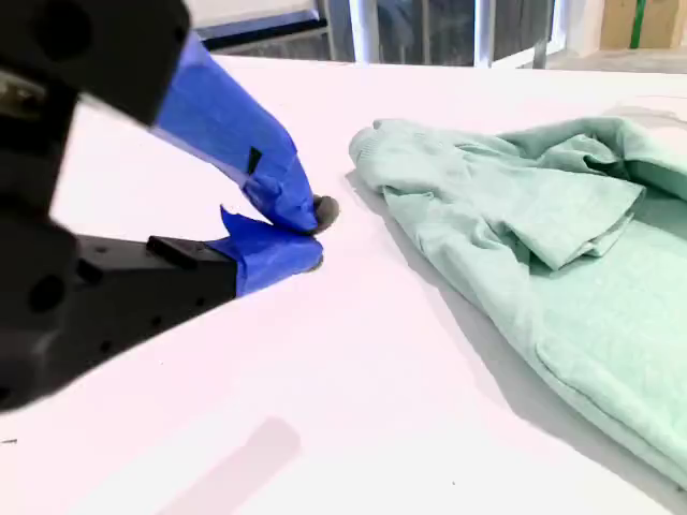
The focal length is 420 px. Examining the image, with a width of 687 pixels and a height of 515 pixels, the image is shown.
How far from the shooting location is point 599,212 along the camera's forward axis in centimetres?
27.4

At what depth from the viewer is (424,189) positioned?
319 millimetres

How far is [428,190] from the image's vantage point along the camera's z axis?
31.8 centimetres
